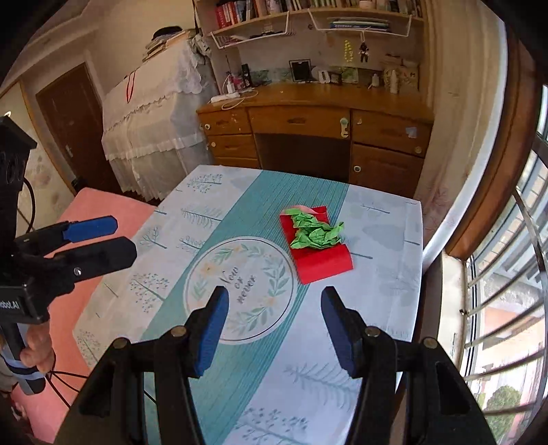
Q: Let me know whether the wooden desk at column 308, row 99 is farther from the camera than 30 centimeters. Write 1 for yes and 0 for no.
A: 1
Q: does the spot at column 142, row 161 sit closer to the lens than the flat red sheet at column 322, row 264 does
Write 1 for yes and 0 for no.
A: 0
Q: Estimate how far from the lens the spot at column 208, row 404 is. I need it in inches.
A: 8.7 inches
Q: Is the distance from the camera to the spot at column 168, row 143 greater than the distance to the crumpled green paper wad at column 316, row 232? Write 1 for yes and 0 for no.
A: 1
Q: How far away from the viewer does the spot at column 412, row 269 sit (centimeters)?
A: 29.7 centimeters
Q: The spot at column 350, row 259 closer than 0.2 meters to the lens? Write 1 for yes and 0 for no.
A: 0
